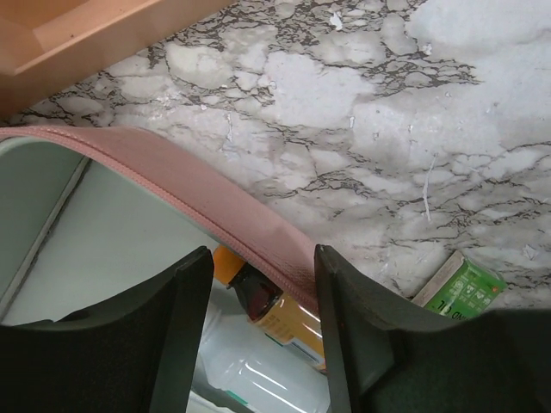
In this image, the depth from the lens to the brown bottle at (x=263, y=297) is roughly 6.9 inches.
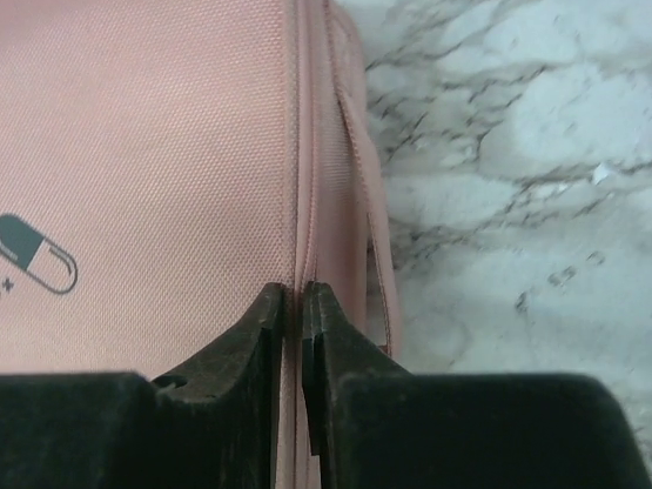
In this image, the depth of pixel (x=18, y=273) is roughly 6.7 inches.
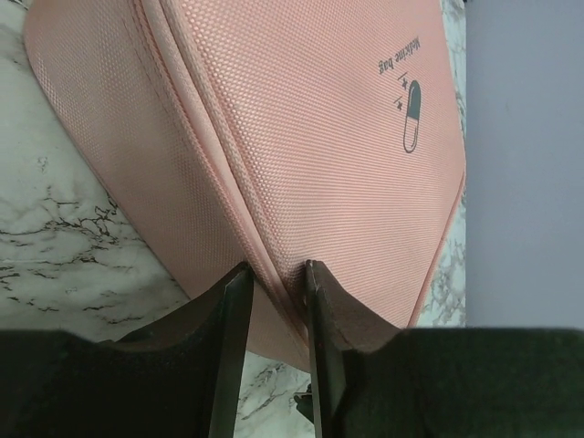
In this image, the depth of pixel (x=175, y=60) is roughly 4.0 inches.
